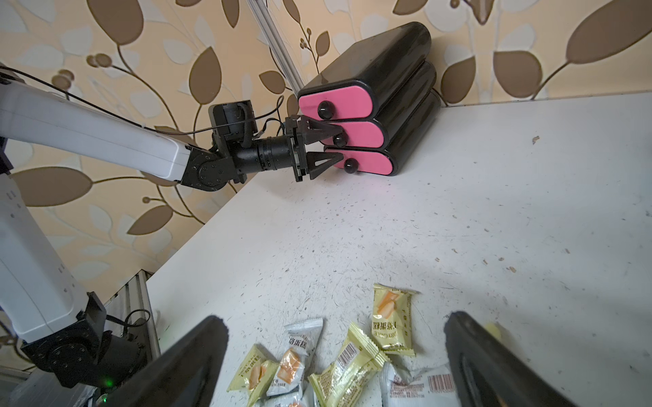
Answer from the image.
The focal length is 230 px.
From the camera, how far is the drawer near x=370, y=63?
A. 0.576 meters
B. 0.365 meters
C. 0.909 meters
B

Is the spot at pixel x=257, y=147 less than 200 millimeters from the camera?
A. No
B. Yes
A

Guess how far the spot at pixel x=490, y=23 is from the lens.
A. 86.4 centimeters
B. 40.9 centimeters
B

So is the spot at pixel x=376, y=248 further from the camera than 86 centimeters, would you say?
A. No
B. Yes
A

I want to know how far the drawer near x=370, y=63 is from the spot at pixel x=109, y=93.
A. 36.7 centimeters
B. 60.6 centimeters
B

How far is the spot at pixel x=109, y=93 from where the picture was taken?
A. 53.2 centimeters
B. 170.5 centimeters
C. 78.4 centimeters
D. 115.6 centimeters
A

